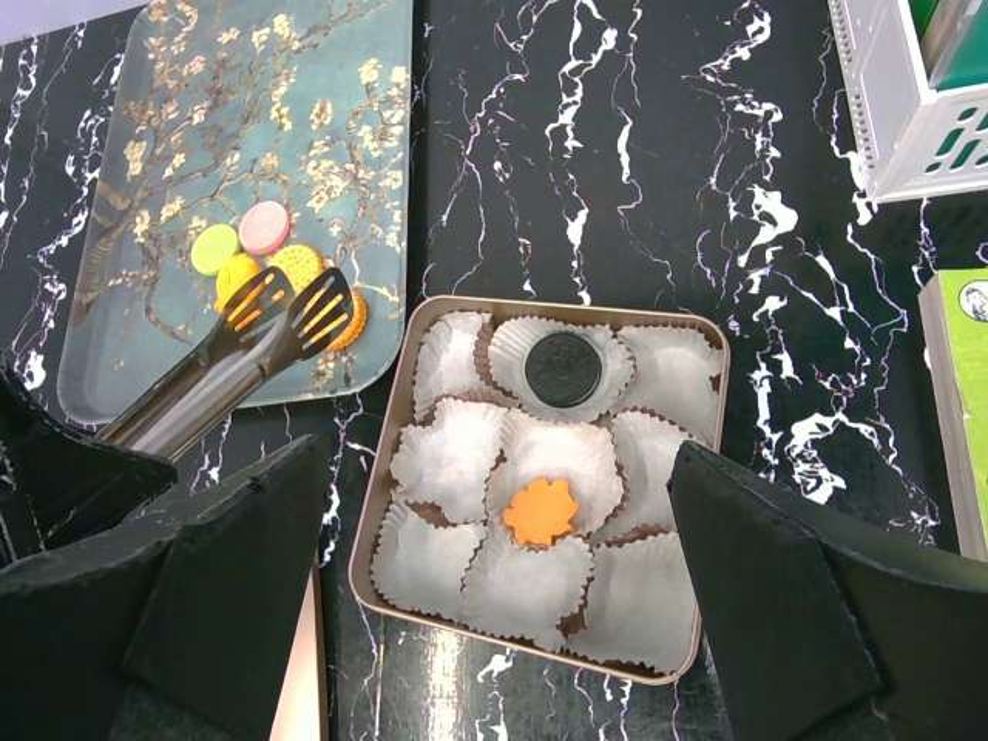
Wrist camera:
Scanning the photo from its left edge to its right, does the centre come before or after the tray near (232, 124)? after
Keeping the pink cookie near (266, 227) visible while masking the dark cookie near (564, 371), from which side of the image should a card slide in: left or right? right
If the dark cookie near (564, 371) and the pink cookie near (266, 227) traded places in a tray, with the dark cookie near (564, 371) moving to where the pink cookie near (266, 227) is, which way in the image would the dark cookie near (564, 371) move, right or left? left
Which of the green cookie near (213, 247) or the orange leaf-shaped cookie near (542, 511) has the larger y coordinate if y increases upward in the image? the green cookie
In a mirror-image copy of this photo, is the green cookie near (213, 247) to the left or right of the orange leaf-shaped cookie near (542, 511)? right
